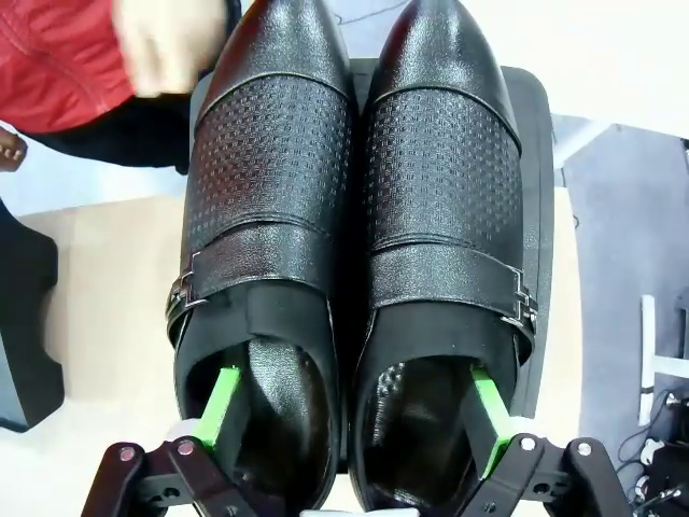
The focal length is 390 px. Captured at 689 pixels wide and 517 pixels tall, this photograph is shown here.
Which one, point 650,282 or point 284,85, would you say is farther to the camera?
point 650,282

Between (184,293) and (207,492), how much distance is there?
0.070m

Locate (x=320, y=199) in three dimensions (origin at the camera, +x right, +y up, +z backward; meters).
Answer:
(-0.010, 0.024, -0.138)

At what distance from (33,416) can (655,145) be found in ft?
6.300

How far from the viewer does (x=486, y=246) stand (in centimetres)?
13.3

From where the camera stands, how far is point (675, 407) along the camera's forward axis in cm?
109.5

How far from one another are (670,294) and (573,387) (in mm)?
1336

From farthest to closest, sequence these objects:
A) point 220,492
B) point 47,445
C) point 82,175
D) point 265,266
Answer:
point 82,175 → point 47,445 → point 265,266 → point 220,492

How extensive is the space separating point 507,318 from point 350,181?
7.8cm

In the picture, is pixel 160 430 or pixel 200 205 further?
pixel 160 430

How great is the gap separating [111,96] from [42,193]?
1.113 m

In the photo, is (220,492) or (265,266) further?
(265,266)

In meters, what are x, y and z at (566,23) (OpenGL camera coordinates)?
(0.246, 0.275, -0.334)

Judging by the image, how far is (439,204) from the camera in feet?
0.435

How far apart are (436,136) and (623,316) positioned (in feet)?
4.570

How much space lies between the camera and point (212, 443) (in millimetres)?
98

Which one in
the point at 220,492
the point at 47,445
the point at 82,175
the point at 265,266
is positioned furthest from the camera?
the point at 82,175

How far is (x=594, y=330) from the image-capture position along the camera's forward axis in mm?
1142

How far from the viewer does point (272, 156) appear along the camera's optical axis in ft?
0.446

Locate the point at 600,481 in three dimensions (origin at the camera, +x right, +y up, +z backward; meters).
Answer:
(0.066, -0.057, -0.077)

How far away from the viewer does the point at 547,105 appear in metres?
0.208

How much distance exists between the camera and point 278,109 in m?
0.139

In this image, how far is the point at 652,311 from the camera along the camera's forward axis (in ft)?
3.691
